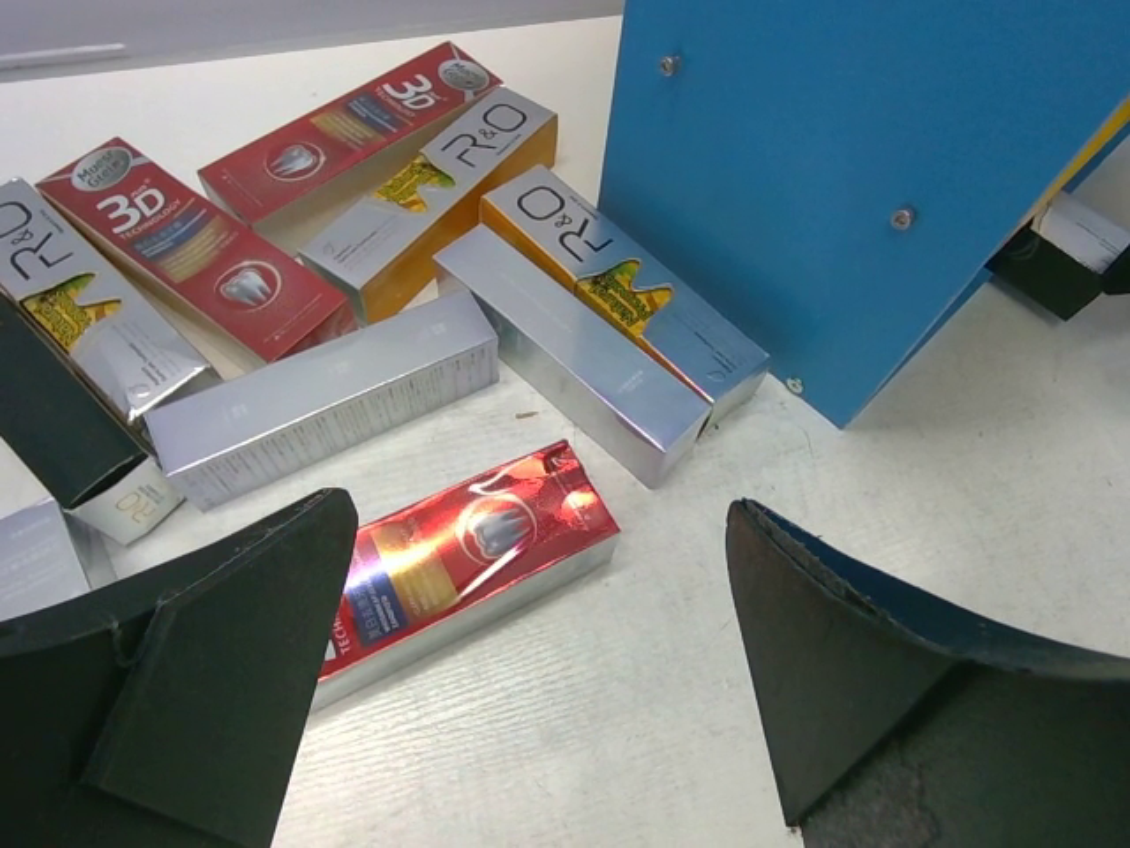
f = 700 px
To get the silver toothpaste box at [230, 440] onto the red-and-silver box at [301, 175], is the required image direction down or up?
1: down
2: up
2

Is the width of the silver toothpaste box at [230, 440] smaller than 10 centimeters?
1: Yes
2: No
1

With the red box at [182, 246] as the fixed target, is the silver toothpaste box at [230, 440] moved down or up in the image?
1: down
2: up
2

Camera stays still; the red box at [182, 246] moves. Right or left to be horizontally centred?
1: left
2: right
2

